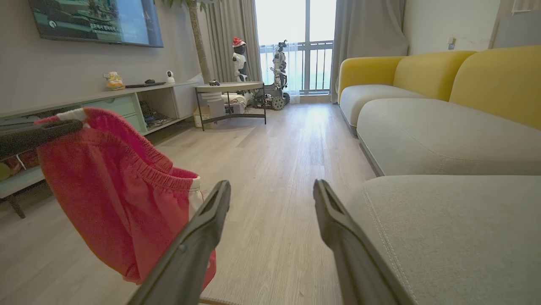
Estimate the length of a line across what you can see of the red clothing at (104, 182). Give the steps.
Actual span ~ 12.2 cm
Endpoints: (73, 224), (140, 135)
Span in the image = sqrt((140 - 73)**2 + (224 - 135)**2) = 111 px
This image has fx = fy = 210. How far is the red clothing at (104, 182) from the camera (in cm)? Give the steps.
Depth = focal length * actual span / span in the image = 210 * 12.2 / 111 = 23.1 cm
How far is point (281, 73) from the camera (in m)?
3.263
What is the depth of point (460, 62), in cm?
140.6
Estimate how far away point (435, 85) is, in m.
1.581
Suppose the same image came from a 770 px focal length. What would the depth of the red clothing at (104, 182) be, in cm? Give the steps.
Depth = focal length * actual span / span in the image = 770 * 12.2 / 111 = 84.6 cm
